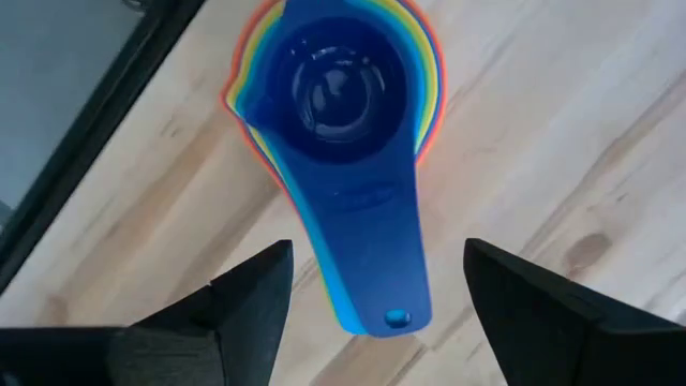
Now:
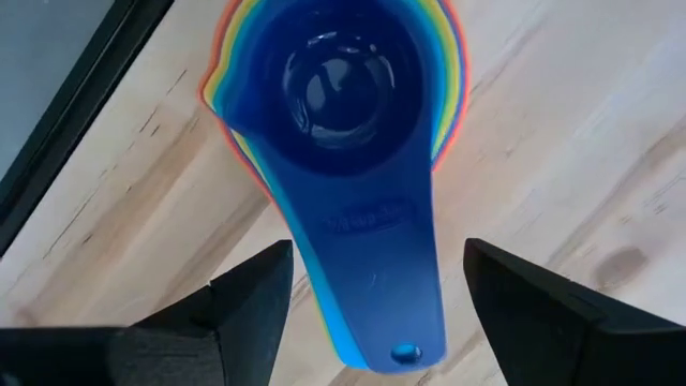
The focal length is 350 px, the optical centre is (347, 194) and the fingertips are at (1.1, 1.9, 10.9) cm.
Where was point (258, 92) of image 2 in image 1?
[273, 96]
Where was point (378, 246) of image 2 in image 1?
[371, 222]
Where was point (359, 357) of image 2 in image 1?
[358, 322]
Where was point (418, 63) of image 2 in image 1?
[402, 71]
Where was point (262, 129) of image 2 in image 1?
[276, 126]
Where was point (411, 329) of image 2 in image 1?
[401, 296]
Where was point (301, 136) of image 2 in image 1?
[308, 132]
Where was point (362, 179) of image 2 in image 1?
[357, 167]
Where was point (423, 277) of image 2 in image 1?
[410, 249]
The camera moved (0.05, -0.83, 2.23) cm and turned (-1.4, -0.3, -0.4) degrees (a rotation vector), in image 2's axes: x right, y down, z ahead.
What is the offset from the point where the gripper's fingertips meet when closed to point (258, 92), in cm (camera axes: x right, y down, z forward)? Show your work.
Same point in image 1: (273, 96)
Lens distortion: small
Corrected for the turn = (273, 96) rotated by (1.4, 0.3, 0.4) degrees = (275, 86)
Disparity in x = 275 − 258 = 17 px
Pixels from centre = 275 − 347 = -72 px
Depth = (focal length × move right − pixels from centre × move ahead) / disparity = (350 × 0.05 − (-72) × 2.23) / 17 = (17.5 − (-160.56)) / 17 = 178.06 / 17 = 10.5 cm
Right of the camera = (x − centre x) × depth / focal length = (258 − 347) × 10.5 / 350 = -2.7 cm
Down from the camera = (y − centre y) × depth / focal length = (92 − 194) × 10.5 / 350 = -3.1 cm
From the fingertips = (right, down, depth) − fingertips = (-2.7, -3.1, 10.5) − (1.1, 1.9, 10.9) = (-3.8, -5.0, -0.4) cm
If I closed now, would that point be between the fingertips? no
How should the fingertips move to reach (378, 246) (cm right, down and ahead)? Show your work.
Same point in image 1: (371, 222)
Lens distortion: small
Corrected for the turn = (371, 222) rotated by (1.4, 0.3, 0.4) degrees = (373, 214)
Disparity in y = 214 − 246 = -32 px
Pixels from centre = 214 − 194 = 20 px
Depth = (focal length × move down − pixels from centre × move ahead) / disparity = (350 × (-0.83) − 20 × 2.23) / (-32) = (-290.5 − 44.6) / (-32) = -335.1 / (-32) = 10.5 cm
Right of the camera = (x − centre x) × depth / focal length = (378 − 347) × 10.5 / 350 = 0.9 cm
Down from the camera = (y − centre y) × depth / focal length = (246 − 194) × 10.5 / 350 = 1.6 cm
From the fingertips = (right, down, depth) − fingertips = (0.9, 1.6, 10.5) − (1.1, 1.9, 10.9) = (-0.2, -0.3, -0.4) cm
If I closed now, would that point be between the fingertips? yes
